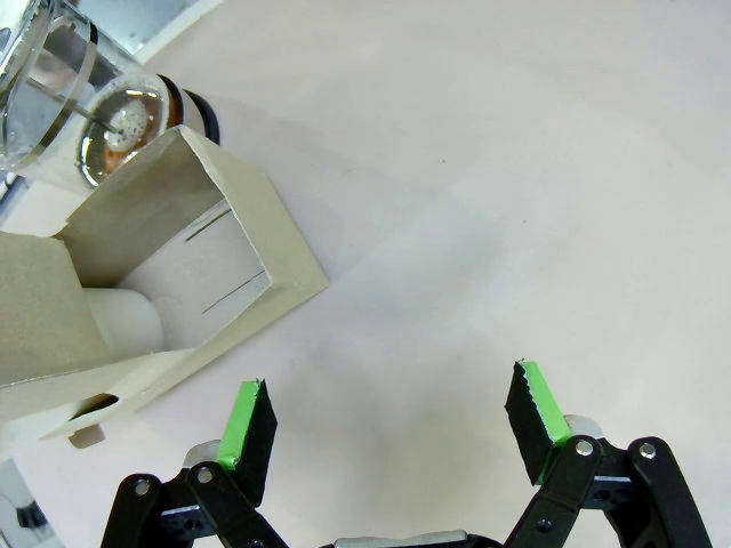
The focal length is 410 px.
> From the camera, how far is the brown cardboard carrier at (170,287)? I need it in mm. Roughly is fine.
257
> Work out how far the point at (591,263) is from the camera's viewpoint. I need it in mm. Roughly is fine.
220
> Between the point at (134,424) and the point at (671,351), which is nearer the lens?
point at (671,351)
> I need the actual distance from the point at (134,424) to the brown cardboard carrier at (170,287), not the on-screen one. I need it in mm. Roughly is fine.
107
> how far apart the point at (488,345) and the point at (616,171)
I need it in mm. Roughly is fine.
136
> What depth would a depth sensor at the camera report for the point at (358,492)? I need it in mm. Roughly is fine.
231
